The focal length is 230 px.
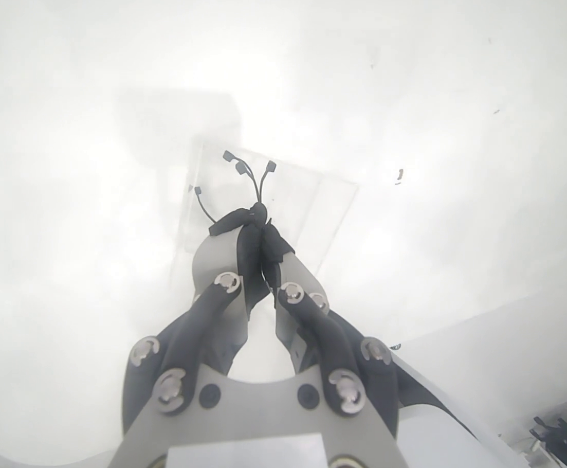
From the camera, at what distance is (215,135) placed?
14.2 cm

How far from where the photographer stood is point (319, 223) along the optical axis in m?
0.188

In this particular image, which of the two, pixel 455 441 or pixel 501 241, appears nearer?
pixel 501 241

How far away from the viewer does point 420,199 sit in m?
0.200

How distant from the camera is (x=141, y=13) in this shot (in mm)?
110

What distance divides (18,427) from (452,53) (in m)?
0.496

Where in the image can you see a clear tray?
(333, 194)

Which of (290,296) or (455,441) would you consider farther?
(455,441)

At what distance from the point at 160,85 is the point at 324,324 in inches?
5.88

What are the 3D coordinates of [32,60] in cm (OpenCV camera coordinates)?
(-13.0, -8.9, 10.6)

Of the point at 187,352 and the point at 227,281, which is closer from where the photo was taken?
the point at 187,352

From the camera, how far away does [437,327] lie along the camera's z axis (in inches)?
11.40

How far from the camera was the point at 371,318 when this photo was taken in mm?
256

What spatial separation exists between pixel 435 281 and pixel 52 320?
0.352 meters

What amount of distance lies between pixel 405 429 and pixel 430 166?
0.982 ft

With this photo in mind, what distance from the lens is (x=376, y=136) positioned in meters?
0.168

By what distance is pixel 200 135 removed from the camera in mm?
140

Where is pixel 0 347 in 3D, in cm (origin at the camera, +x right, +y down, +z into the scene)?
(-23.6, 9.5, 16.9)
